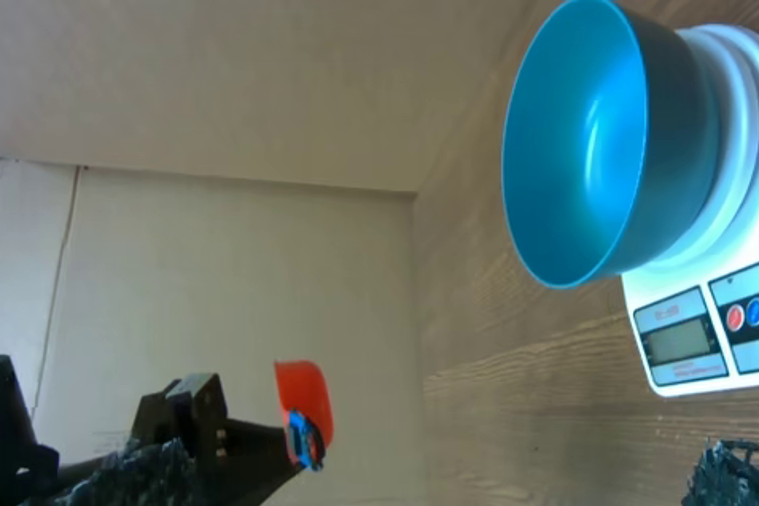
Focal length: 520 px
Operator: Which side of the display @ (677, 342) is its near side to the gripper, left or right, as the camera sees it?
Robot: Left.
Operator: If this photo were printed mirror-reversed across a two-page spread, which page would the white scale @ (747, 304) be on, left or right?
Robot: Left.
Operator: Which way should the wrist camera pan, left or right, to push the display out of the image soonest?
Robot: Left.
